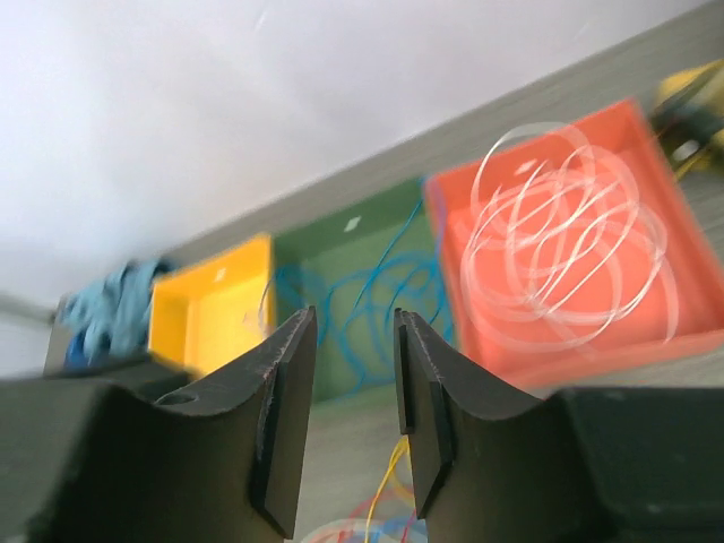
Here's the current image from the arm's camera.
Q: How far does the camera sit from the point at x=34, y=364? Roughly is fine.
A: 30 inches
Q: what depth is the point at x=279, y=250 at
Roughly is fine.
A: 20 inches
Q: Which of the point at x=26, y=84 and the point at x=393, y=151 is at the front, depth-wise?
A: the point at x=26, y=84
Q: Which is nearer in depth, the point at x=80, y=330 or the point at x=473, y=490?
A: the point at x=473, y=490
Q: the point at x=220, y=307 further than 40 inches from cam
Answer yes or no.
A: no
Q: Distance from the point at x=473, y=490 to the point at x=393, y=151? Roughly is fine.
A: 20 inches
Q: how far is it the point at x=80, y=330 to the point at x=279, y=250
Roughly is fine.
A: 13 inches
